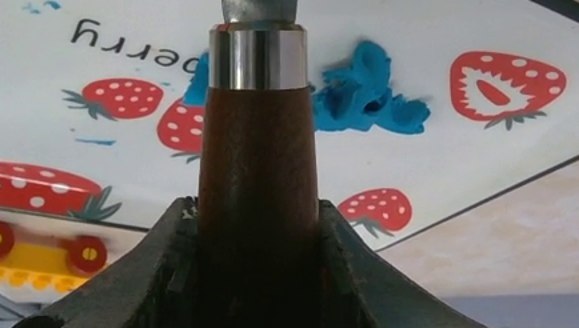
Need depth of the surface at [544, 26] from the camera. Around 20.8 cm
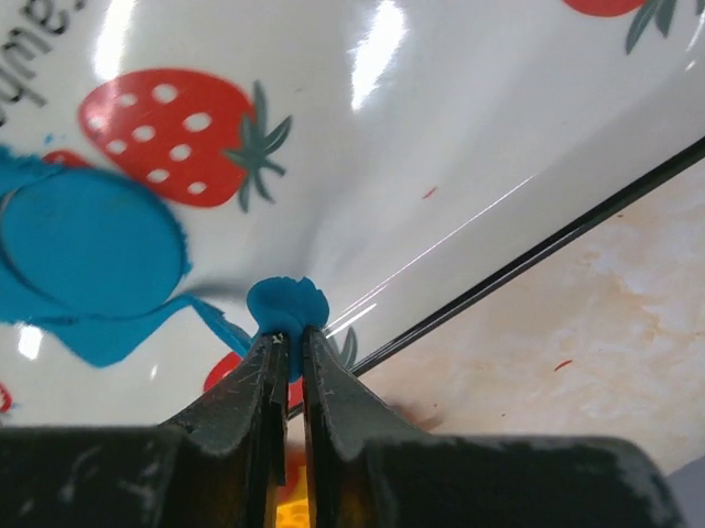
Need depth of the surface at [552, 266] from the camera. Around 20.1 cm
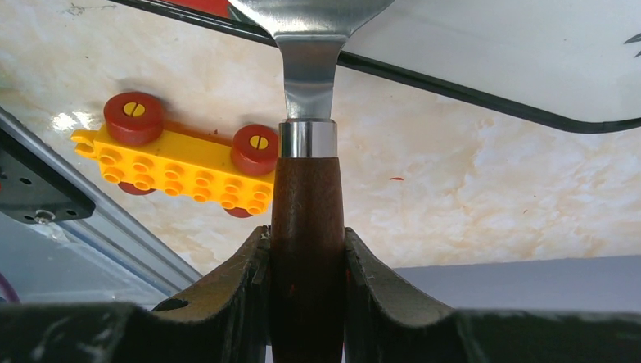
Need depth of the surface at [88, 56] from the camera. Around 16.6 cm
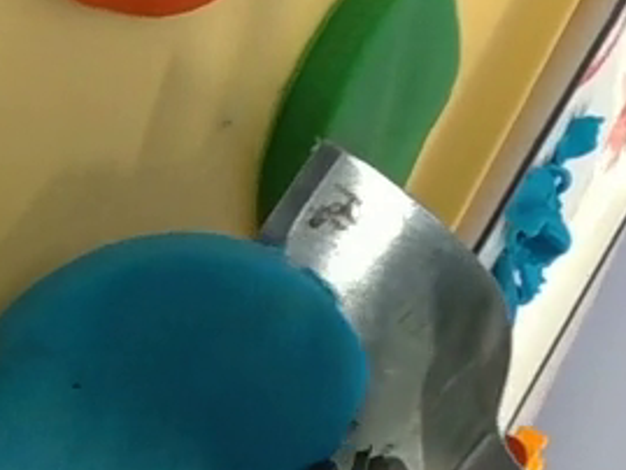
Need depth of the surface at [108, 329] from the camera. Around 12.2 cm
